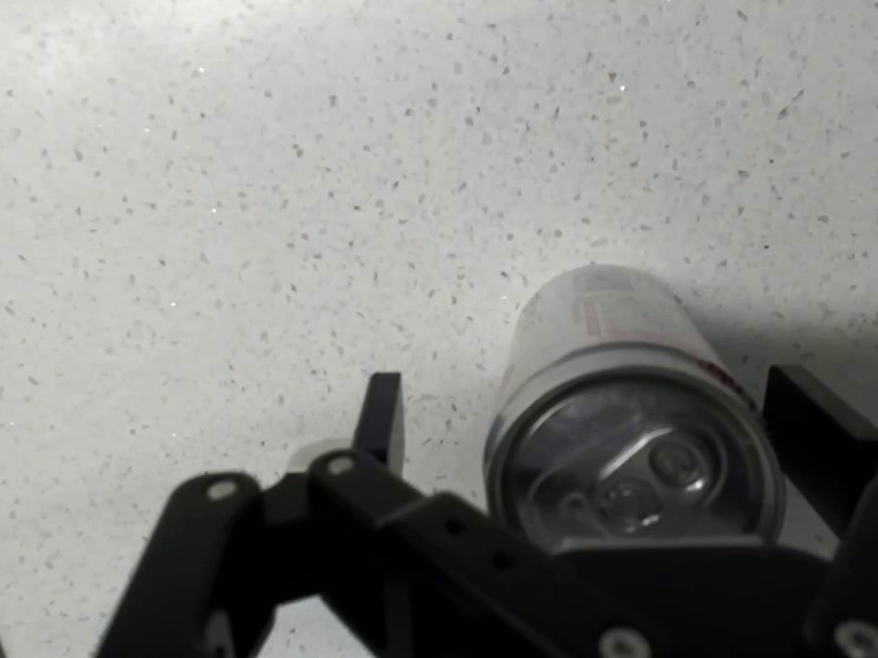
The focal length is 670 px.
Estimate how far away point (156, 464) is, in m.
0.26
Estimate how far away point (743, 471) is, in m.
0.13
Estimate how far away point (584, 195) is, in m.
0.21
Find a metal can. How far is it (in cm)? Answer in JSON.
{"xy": [629, 457], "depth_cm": 13.4}
